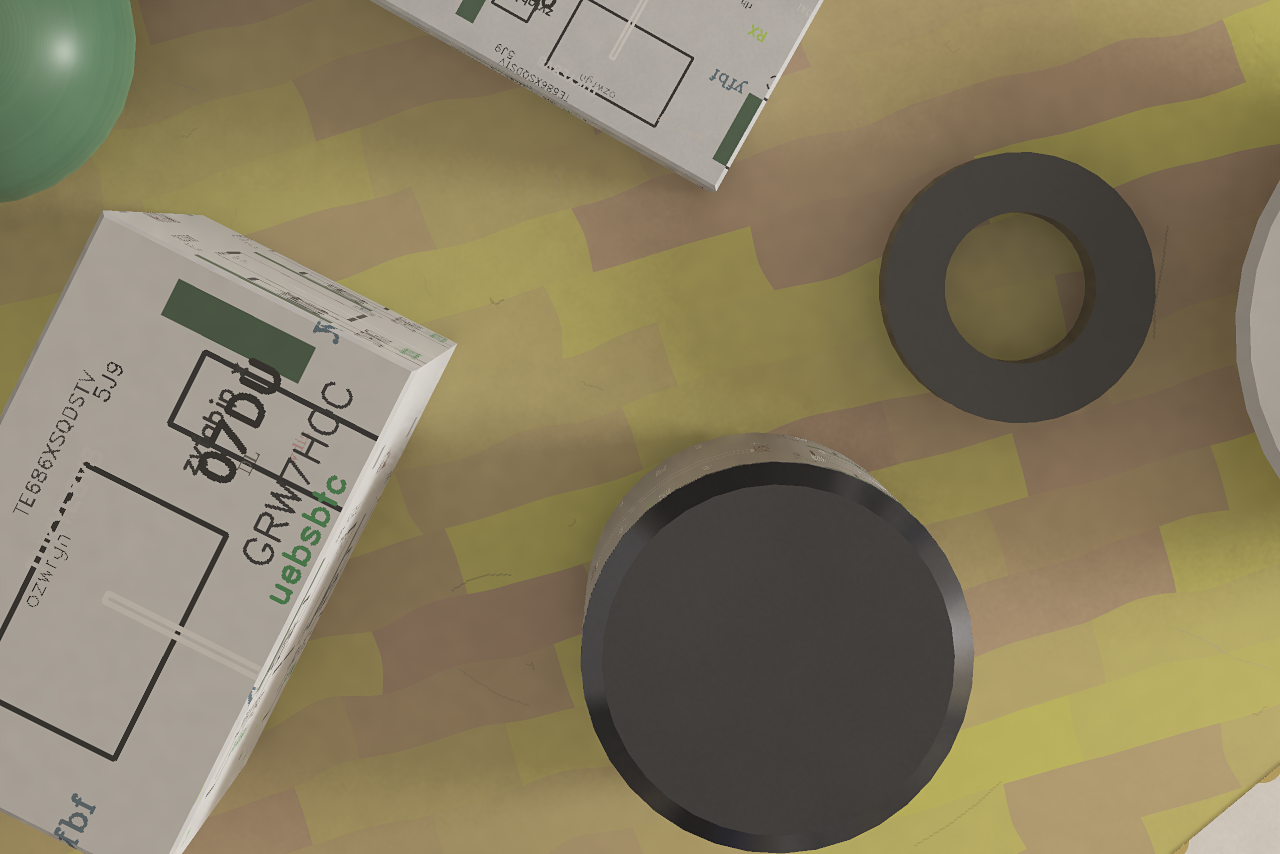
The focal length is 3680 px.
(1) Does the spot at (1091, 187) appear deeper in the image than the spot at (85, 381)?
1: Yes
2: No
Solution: 1
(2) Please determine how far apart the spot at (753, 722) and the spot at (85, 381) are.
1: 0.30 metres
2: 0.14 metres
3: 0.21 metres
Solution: 2
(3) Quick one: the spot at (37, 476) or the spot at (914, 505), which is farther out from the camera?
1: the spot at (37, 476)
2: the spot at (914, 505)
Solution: 2
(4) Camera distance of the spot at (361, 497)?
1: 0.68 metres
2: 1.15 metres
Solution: 1
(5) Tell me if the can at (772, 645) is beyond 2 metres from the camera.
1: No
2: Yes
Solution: 1
